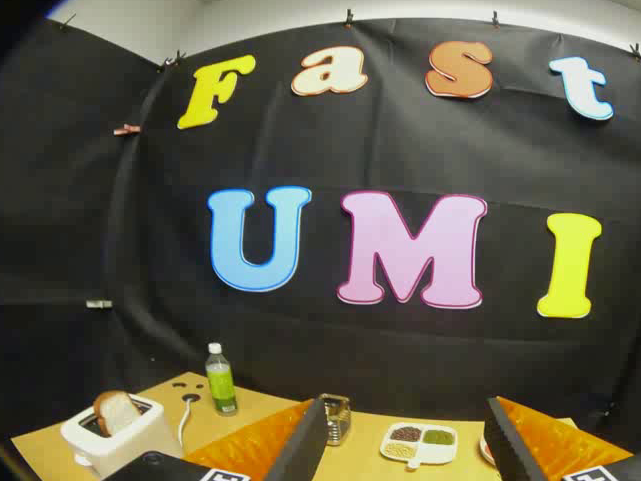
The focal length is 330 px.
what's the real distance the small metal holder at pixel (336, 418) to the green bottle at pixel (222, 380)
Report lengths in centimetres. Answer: 30.5
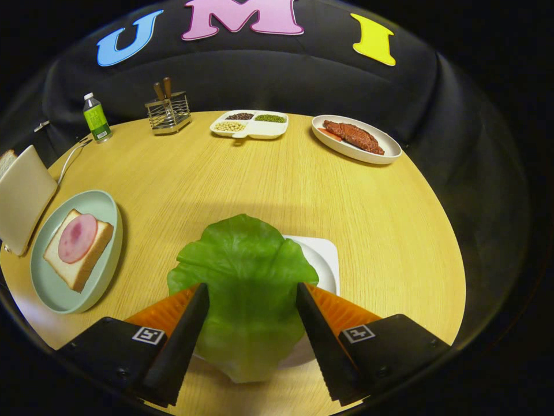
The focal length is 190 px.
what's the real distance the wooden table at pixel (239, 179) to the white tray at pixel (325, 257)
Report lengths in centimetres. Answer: 16.9
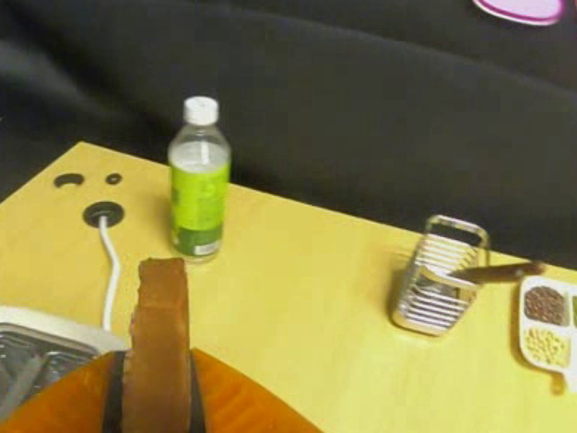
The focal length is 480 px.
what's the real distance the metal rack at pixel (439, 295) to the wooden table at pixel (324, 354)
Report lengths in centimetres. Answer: 13.7
